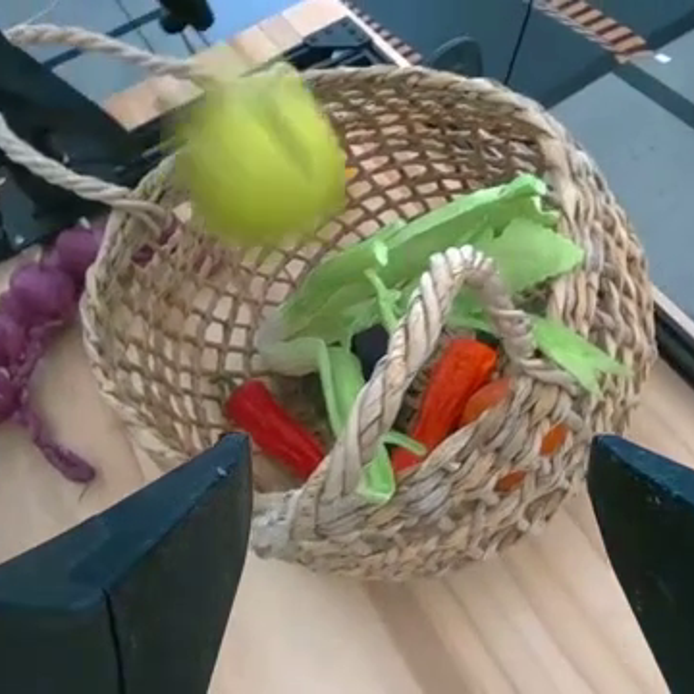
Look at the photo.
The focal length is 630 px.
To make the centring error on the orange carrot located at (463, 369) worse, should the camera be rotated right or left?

left

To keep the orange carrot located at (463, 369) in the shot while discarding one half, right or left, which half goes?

left

